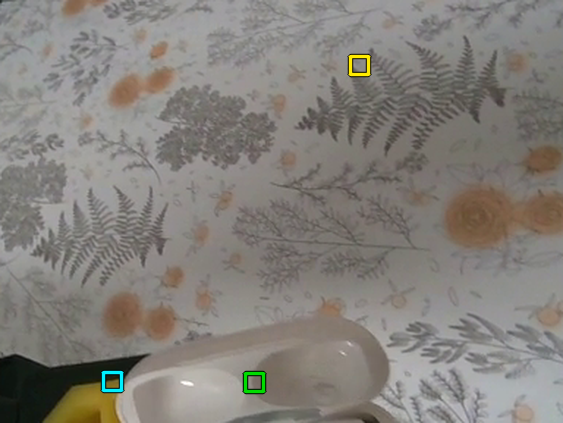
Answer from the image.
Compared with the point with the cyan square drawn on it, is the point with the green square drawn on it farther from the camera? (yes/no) no
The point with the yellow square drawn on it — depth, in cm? roughly 48.9 centimeters
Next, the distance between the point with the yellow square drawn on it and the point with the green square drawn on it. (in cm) roughly 40.6 centimeters
